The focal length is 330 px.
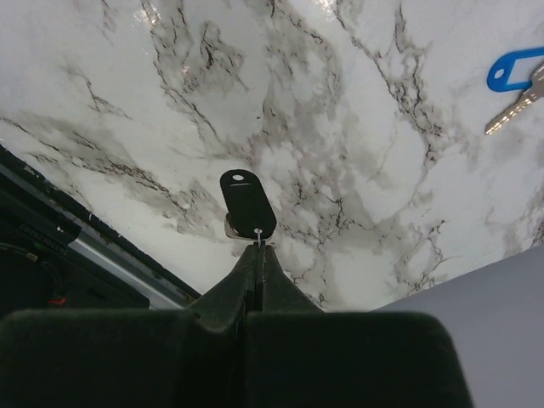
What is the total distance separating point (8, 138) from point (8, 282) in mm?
82

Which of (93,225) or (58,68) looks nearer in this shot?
(58,68)

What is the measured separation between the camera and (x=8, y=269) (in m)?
0.193

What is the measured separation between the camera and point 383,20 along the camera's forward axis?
0.157 meters

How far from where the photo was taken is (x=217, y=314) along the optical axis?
74 millimetres

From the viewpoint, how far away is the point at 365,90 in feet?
0.590

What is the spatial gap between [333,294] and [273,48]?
223 mm

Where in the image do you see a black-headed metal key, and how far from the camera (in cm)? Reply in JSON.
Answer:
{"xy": [247, 201], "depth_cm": 16.8}

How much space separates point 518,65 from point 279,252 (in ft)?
0.619

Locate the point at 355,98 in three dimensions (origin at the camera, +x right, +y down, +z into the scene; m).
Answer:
(0.045, -0.059, 0.182)

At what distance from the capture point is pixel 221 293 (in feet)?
0.296

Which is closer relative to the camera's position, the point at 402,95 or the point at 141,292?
the point at 402,95

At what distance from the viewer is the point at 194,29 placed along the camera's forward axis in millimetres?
150

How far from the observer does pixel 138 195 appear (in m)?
0.207

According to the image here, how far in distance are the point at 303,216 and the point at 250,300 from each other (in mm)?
154

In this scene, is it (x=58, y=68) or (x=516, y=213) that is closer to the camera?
(x=58, y=68)

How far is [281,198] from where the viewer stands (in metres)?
0.223

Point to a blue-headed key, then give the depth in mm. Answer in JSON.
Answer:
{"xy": [512, 73], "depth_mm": 182}

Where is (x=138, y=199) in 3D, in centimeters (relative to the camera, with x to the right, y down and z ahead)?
(-8.5, -0.4, 20.9)
